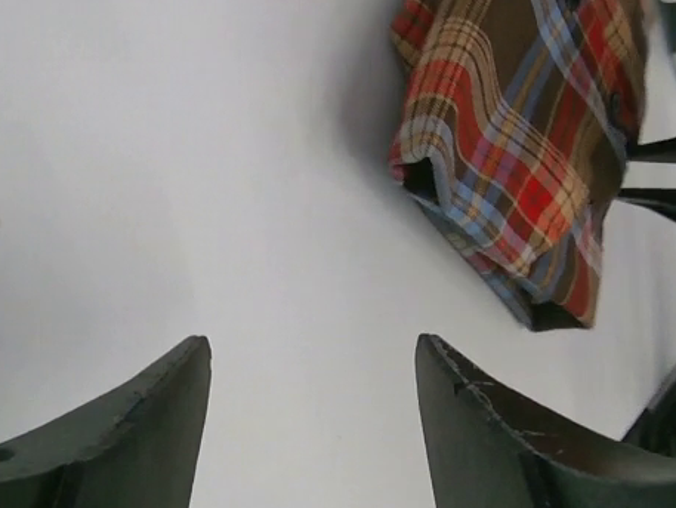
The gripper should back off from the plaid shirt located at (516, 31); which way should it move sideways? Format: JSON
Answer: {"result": "left"}
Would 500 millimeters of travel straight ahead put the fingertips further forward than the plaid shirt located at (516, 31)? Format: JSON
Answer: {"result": true}
